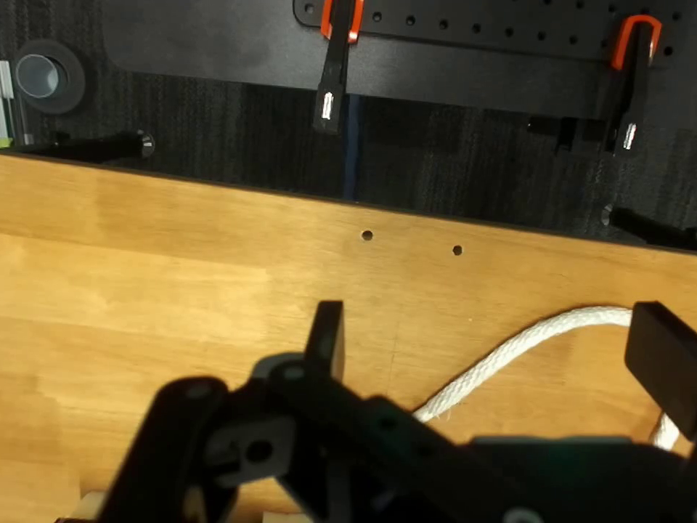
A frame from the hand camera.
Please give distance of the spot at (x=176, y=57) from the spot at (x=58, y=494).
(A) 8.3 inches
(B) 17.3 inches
(B) 17.3 inches
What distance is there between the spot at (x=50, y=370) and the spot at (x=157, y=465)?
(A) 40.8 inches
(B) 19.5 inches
(B) 19.5 inches
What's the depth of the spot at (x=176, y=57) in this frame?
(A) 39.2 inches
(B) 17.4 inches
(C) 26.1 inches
(B) 17.4 inches
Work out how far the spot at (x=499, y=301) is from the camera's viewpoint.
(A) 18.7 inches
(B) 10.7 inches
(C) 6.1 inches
(A) 18.7 inches
